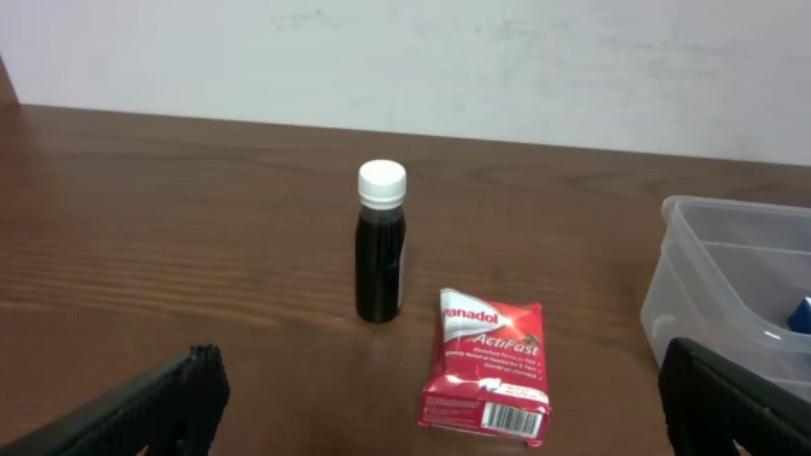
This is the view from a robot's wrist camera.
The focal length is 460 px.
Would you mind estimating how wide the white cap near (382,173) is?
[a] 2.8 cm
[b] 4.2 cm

[a] 2.8 cm

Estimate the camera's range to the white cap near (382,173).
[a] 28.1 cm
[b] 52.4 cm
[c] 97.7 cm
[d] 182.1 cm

[a] 28.1 cm

